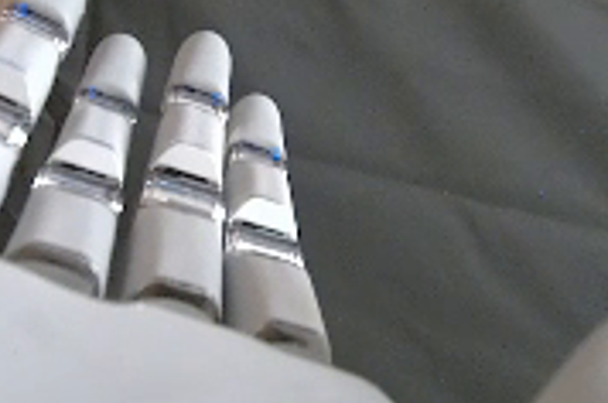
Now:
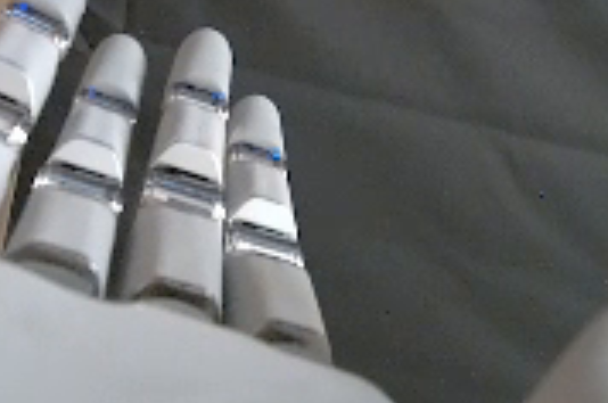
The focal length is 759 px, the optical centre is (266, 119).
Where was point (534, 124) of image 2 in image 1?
[498, 192]
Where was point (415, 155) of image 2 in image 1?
[377, 223]
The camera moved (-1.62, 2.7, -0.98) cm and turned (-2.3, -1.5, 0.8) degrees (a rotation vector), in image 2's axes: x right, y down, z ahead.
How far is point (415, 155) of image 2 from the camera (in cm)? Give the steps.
Match in image 1: (377, 223)
Lens distortion: small, but non-square pixels can throw off triangulation
Estimated depth ≈ 70.5 cm
